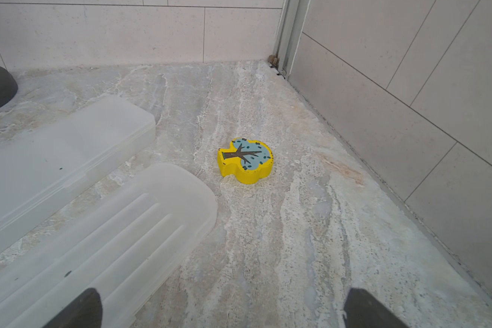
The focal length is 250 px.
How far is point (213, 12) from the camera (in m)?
0.44
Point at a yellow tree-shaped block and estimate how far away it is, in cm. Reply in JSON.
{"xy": [246, 160], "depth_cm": 25.5}
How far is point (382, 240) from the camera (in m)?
0.22
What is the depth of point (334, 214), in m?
0.23
